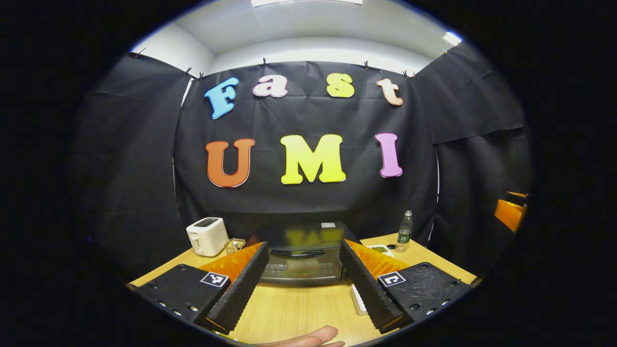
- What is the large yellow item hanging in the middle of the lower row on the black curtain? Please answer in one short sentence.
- It is a decorative letter M.
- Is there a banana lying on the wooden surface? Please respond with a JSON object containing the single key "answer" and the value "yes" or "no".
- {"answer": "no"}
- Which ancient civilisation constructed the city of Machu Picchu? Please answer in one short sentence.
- Machu Picchu was constructed by the Inca civilisation.
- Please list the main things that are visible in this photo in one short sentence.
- The photo shows colourful letters on a black curtain, a white appliance, a dark appliance, a bottle, a wooden table, gripper jaws and part of a hand.
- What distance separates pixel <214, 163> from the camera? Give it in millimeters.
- about 763 millimeters
